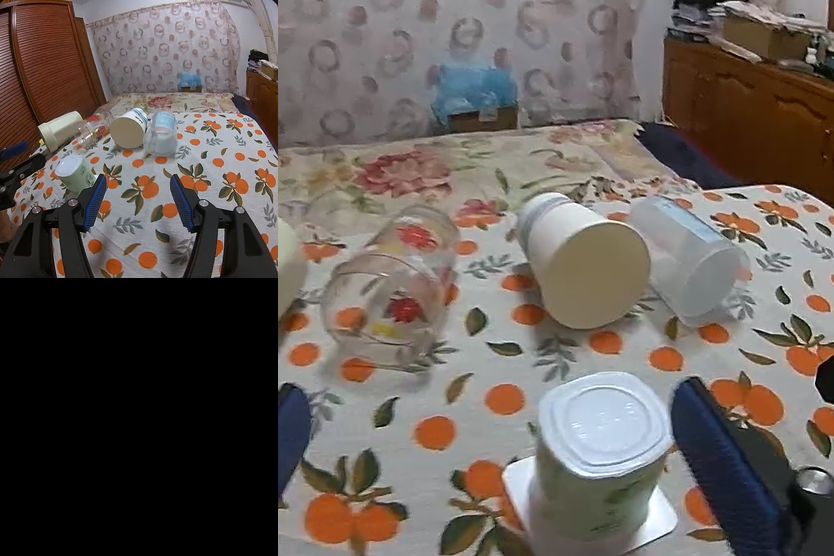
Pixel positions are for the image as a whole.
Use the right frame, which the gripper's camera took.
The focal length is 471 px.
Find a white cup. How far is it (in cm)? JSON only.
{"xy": [586, 263], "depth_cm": 26.4}
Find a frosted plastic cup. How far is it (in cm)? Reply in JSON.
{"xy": [692, 263], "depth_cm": 25.7}
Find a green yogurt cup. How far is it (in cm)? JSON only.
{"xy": [601, 470], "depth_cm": 13.7}
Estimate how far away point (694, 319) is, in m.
0.284
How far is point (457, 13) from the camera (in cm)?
191.6
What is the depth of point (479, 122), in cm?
193.8
